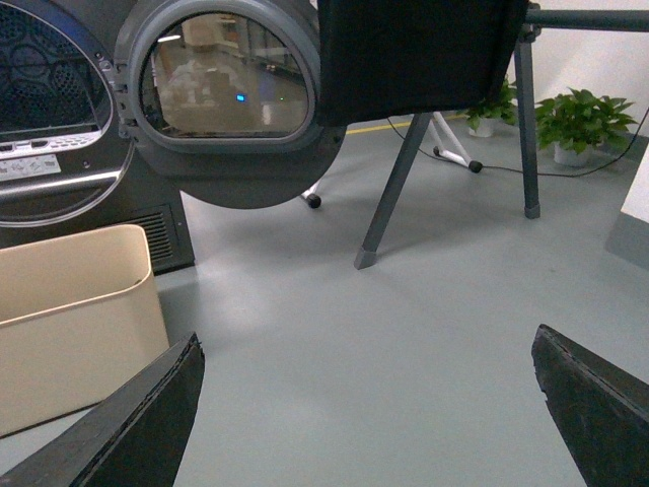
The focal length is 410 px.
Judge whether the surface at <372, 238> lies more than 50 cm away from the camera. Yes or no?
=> Yes
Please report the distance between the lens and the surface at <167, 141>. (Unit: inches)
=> 33.8 in, roughly.
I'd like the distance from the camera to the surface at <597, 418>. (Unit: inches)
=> Roughly 3.1 in from the viewpoint.
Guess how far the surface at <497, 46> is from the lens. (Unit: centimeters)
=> Roughly 96.3 cm.
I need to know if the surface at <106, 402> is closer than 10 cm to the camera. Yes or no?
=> Yes
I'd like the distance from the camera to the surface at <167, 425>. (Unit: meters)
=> Maybe 0.082 m.
